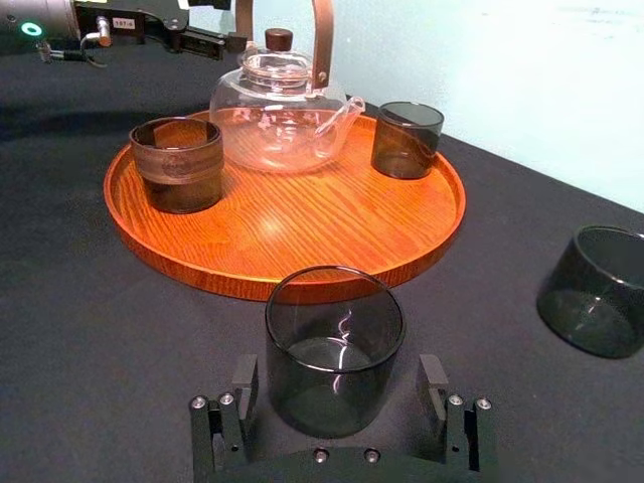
How far away does pixel (425, 388) sit from the point where this was shot (cm)? Tell me briefly.
Depth: 16.3 cm.
depth from camera for pixel (367, 431)
Report lengths in cm. Answer in a sentence.
I'd say 20.2 cm.
Give an estimate of the distance between pixel (617, 303) and pixel (367, 431). Report lengths in cm. Tell me briefly.
Roughly 16.4 cm in a straight line.
Report the depth value at pixel (476, 412). Report lengths in cm. Tell me briefly.
14.7 cm.
